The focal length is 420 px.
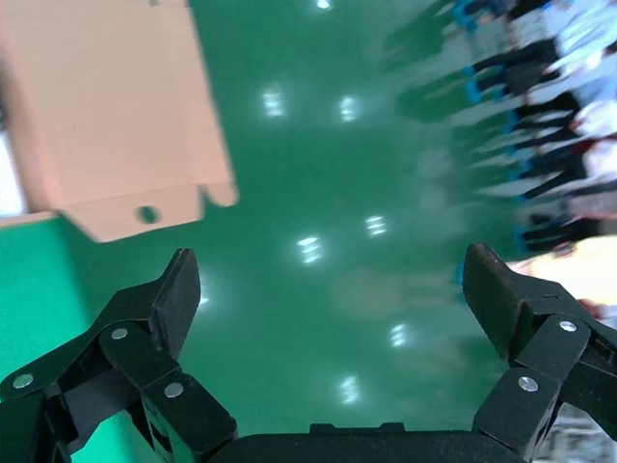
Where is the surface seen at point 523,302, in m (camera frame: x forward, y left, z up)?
(0.113, -0.058, -0.019)

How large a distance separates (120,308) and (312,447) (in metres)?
0.07

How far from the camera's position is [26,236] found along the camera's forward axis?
43.9cm

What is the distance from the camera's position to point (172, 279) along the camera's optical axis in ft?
0.41

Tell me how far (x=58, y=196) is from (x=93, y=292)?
0.14 meters

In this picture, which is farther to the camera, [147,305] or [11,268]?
[11,268]

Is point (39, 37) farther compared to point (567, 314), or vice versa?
point (39, 37)

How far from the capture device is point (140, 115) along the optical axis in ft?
1.59

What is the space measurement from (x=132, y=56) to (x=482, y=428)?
0.53 meters

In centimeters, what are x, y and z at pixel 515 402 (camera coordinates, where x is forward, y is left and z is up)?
(7.6, -3.8, -3.1)

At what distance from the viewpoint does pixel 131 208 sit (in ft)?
1.52

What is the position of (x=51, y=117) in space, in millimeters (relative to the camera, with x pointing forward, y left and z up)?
(406, 251, 112)

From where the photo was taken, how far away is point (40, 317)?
443 mm

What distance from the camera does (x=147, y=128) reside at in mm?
494

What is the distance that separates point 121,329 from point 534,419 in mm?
90

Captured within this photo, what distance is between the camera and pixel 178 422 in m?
0.07

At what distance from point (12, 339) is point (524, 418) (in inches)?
19.35

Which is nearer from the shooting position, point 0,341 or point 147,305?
point 147,305

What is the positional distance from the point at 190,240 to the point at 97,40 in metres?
0.29

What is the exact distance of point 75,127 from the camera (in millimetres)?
425

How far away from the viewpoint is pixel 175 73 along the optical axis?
533mm
